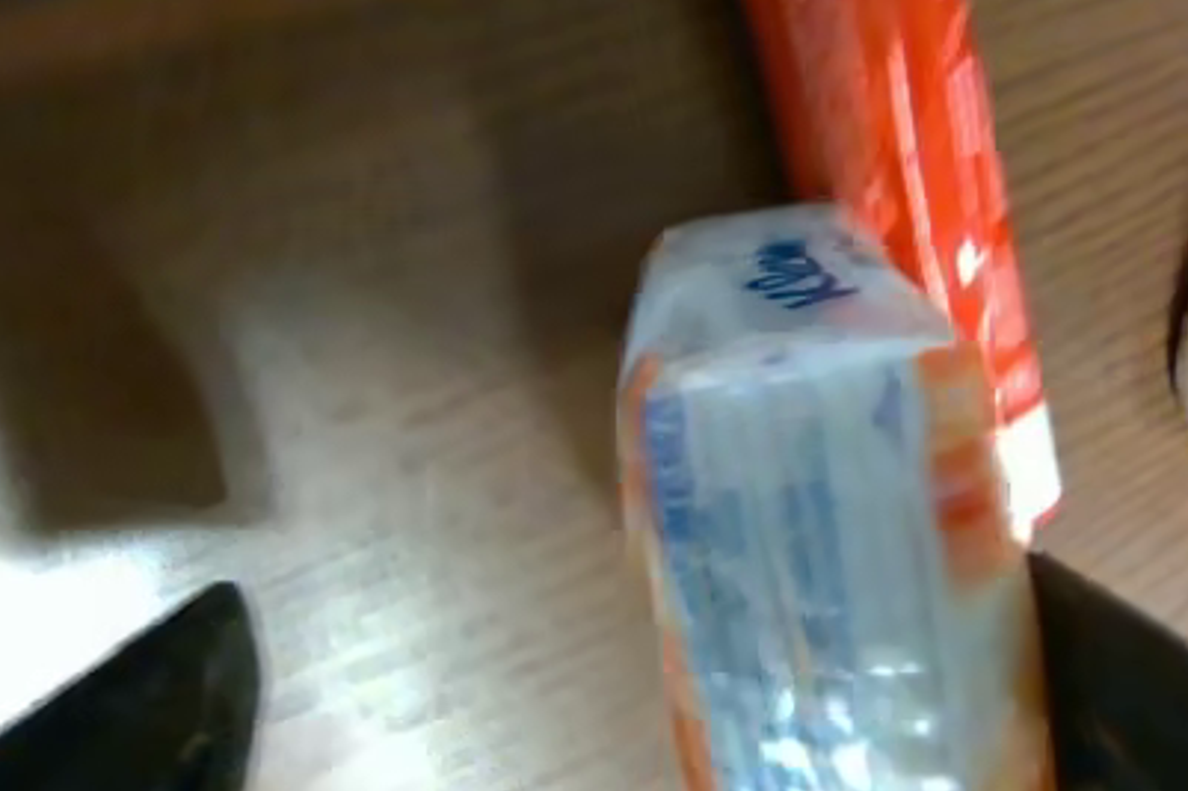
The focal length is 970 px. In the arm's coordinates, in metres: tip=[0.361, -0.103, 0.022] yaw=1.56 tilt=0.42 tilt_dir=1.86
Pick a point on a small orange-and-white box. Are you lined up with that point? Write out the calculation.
Small orange-and-white box: pixel (831, 549)
Going straight down, the gripper lands at: (605, 653)
Error right in the picture ≈ 0.009 m
Error up in the picture ≈ 0.022 m
Picture right, in the arm's axes = (cos(yaw), sin(yaw)) = (cos(1.56), sin(1.56)) = (0.011, 1.000)
Picture up, in the arm's axes = (-sin(yaw), cos(yaw)) = (-1.000, 0.011)
Move = error right · picture right + error up · picture up = 0.009 · (0.011, 1.000) + 0.022 · (-1.000, 0.011) = (-0.022, 0.009) m
Target = tip + move = (0.361, -0.103) + (-0.022, 0.009) = (0.339, -0.094) m
Distance to move = √((-0.022)² + 0.009²) = 0.024 m
Lined up (within 0.02 m)? 0.024 ≥ 0.02, so no
